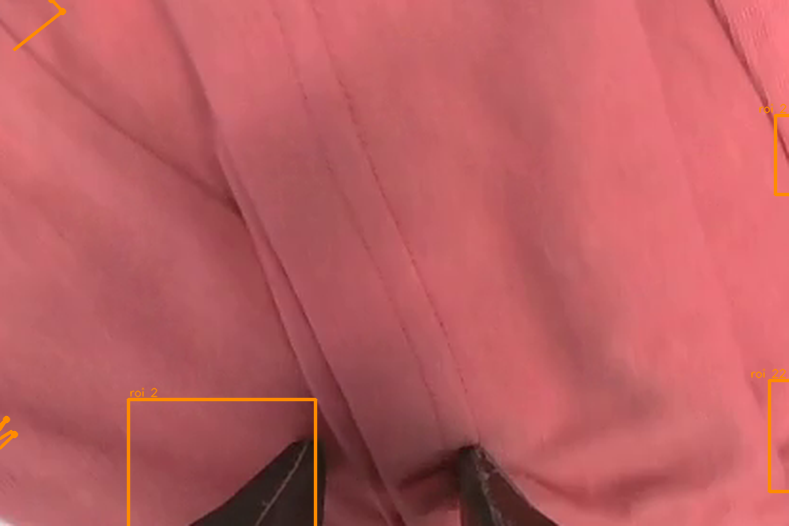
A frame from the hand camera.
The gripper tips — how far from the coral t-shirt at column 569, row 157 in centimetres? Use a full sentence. The gap between the jaw tips and the coral t-shirt at column 569, row 157 is about 6.7 centimetres.
